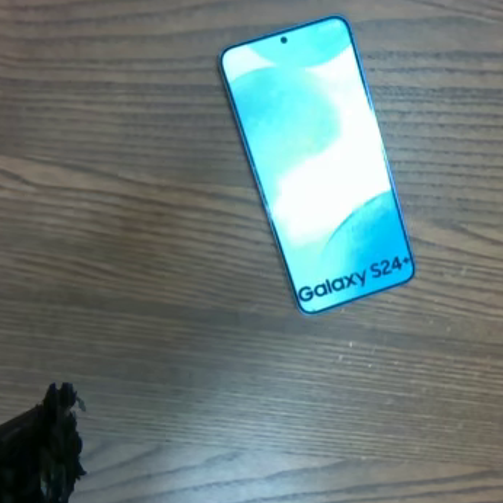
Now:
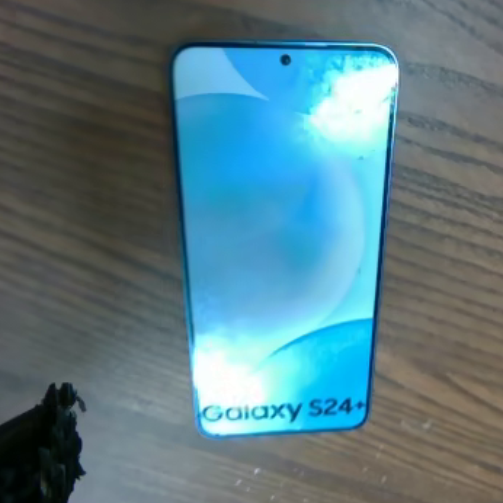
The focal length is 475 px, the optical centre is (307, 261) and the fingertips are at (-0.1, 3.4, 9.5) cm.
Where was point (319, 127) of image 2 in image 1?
[315, 72]
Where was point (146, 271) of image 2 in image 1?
[236, 201]
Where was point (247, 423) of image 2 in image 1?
[332, 296]
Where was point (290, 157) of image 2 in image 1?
[303, 97]
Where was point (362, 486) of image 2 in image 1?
[434, 339]
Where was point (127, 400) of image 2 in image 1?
[245, 305]
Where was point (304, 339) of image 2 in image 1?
[349, 219]
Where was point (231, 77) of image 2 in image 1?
[256, 59]
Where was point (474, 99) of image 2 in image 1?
[403, 31]
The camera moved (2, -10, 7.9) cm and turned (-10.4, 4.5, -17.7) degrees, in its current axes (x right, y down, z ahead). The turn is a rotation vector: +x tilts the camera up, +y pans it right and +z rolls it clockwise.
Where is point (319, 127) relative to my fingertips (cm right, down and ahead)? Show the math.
Same point in image 1: (315, 72)
Lens distortion: small
With the camera's turn undone = (315, 72) rotated by (10.4, -4.5, 17.7) degrees = (354, -28)
Shift in y = -28 - 127 = -155 px
Pixels from centre = -28 - 261 = -289 px
Depth = (focal length * move down - pixels from centre * move ahead) / shift = (475 * (-10) - (-289) * 7.9) / (-155) = (-4750 - (-2283.1)) / (-155) = -2466.9 / (-155) = 15.9 cm
Right of the camera = (x - centre x) * depth / focal length = (319 - 307) * 15.9 / 475 = 0.4 cm
Down from the camera = (y - centre y) * depth / focal length = (127 - 261) * 15.9 / 475 = -4.5 cm
From the fingertips = (right, down, depth) - fingertips = (0.4, -4.5, 15.9) - (-0.1, 3.4, 9.5) = (0.5, -7.9, 6.4) cm
Between the fingers? no
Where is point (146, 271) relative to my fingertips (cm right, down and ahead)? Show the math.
Same point in image 1: (236, 201)
Lens distortion: small
With the camera's turn undone = (236, 201) rotated by (10.4, -4.5, 17.7) degrees = (231, 84)
Shift in y = 84 - 271 = -187 px
Pixels from centre = 84 - 261 = -177 px
Depth = (focal length * move down - pixels from centre * move ahead) / shift = (475 * (-10) - (-177) * 7.9) / (-187) = (-4750 - (-1398.3)) / (-187) = -3351.7 / (-187) = 17.9 cm
Right of the camera = (x - centre x) * depth / focal length = (146 - 307) * 17.9 / 475 = -6.1 cm
Down from the camera = (y - centre y) * depth / focal length = (271 - 261) * 17.9 / 475 = 0.4 cm
From the fingertips = (right, down, depth) - fingertips = (-6.1, 0.4, 17.9) - (-0.1, 3.4, 9.5) = (-6.0, -3.0, 8.4) cm
Between the fingers? no
